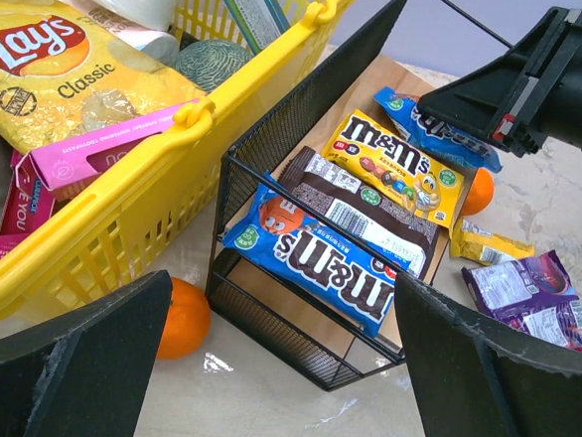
### How far does the orange @ (x=185, y=317) lie from the point of view of this shot (mm)? (Use 'None' if it's out of view.)
337

